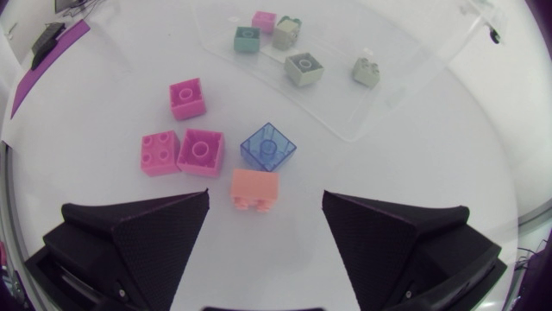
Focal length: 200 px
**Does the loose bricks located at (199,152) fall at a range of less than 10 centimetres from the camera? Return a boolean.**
false

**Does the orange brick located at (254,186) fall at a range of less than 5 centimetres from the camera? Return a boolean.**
false

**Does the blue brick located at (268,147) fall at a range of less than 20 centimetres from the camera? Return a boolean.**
true

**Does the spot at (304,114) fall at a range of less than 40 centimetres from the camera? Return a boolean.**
true

